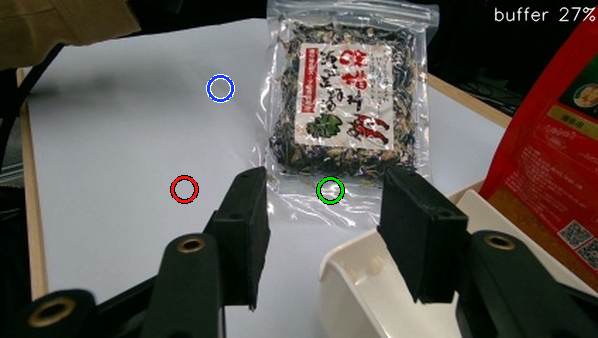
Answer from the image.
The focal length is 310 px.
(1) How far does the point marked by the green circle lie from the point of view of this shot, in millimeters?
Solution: 302 millimetres
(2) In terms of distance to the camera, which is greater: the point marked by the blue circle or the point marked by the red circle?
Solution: the point marked by the blue circle
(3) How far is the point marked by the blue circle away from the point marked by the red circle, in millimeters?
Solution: 190 millimetres
